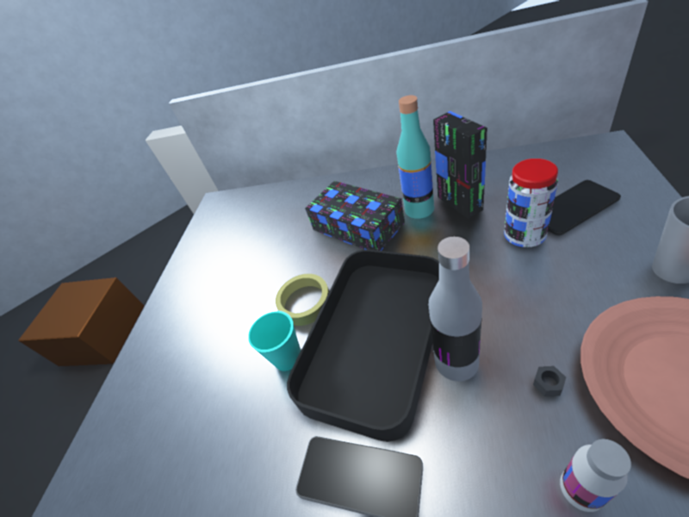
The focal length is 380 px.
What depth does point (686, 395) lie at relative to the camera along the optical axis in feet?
1.440

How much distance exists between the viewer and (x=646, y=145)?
6.969 ft

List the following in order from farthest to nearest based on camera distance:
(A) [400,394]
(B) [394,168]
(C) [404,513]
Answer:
(B) [394,168] → (A) [400,394] → (C) [404,513]

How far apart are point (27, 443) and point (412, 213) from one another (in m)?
2.041

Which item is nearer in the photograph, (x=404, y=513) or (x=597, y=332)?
(x=404, y=513)

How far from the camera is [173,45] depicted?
2294mm

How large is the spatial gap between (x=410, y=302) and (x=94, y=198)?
2.515 m

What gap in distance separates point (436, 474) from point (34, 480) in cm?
190.3

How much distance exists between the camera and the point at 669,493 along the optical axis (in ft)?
1.267

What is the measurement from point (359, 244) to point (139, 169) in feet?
7.595

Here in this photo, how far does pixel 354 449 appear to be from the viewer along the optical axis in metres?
0.476

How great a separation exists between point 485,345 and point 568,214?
305 mm

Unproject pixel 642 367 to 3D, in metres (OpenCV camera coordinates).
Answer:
(0.373, 0.136, 0.470)

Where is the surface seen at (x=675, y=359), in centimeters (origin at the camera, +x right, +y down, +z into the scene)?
(41.1, 12.6, 46.7)

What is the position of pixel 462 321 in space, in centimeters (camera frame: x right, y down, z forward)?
(12.9, 7.0, 41.4)

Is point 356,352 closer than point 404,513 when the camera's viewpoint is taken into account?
No

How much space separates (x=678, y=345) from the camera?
0.478 metres

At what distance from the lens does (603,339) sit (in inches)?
19.40

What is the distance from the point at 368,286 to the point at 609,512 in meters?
0.416

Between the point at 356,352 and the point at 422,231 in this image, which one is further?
the point at 422,231

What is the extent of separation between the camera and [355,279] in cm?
67.8

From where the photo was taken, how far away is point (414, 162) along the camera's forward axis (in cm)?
66.4

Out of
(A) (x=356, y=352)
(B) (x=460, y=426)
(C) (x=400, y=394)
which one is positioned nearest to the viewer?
(B) (x=460, y=426)
